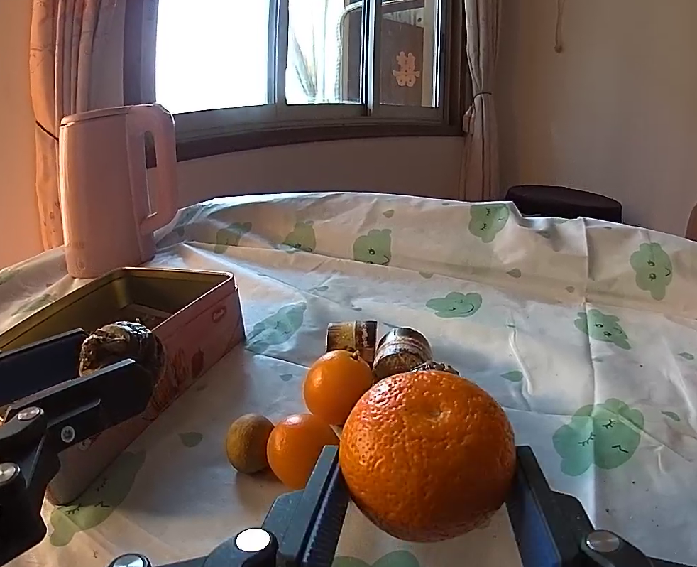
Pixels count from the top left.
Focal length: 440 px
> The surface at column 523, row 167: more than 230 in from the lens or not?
No.
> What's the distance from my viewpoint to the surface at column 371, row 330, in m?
0.26
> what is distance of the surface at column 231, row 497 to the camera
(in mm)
176
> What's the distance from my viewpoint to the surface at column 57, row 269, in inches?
21
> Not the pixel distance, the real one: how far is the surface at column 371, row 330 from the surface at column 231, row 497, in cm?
13
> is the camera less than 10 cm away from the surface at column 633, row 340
No.
